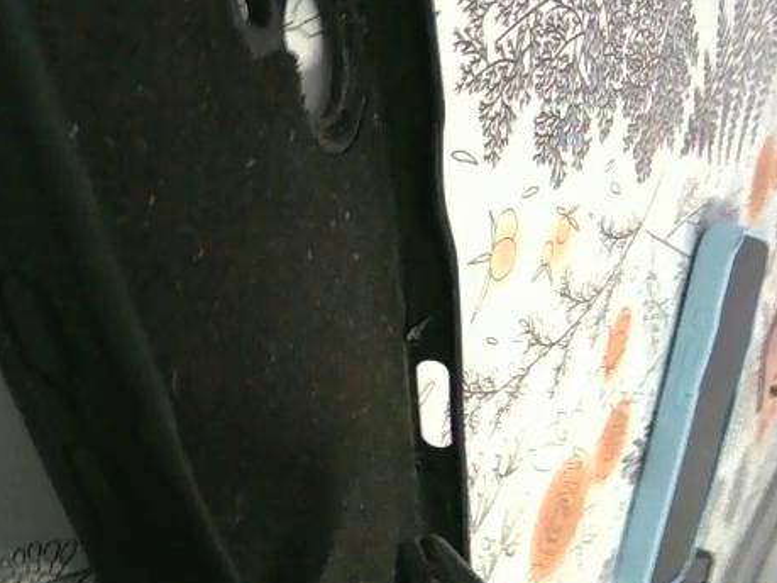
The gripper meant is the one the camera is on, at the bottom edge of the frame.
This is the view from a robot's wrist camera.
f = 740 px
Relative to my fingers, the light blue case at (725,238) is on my right.
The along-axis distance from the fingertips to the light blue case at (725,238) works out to 18.0 cm.
